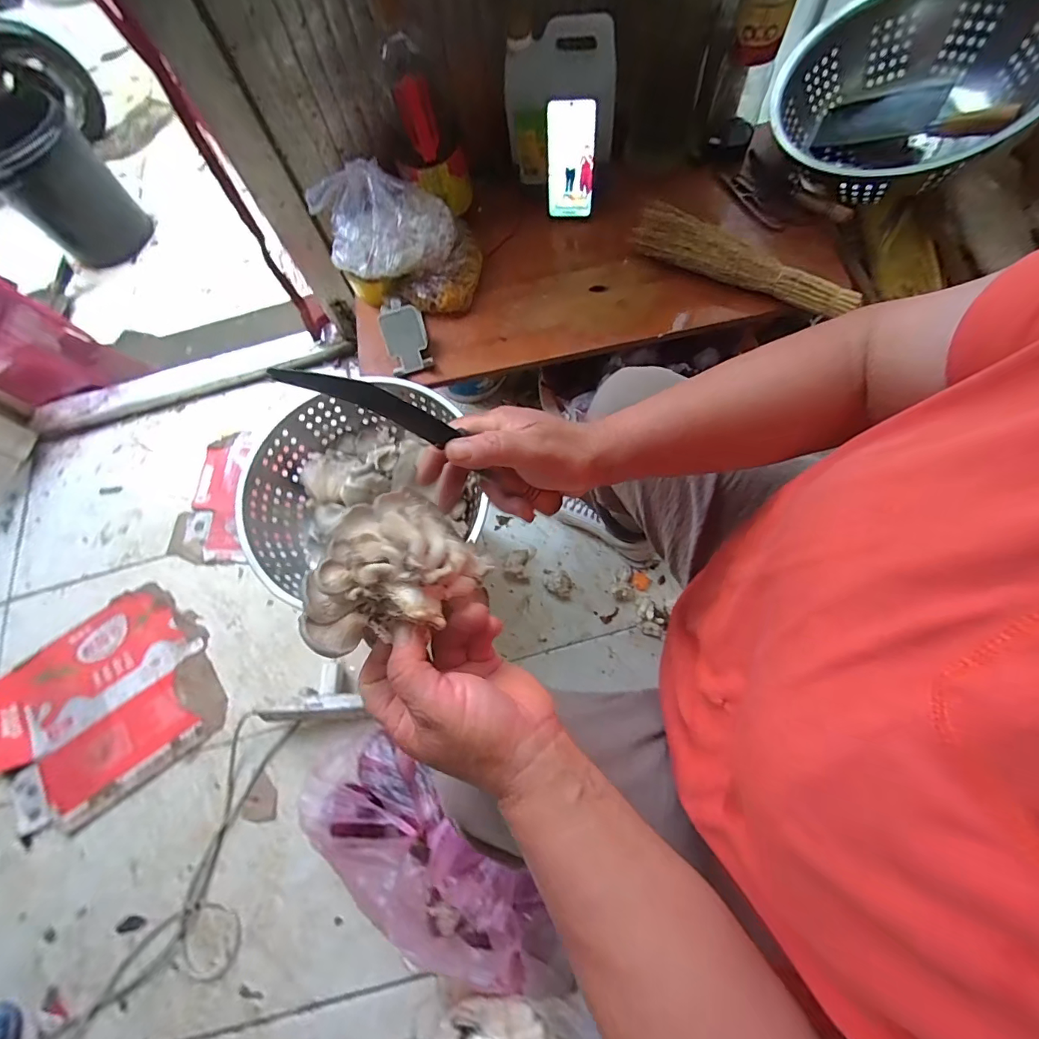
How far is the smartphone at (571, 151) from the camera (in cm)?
72.1
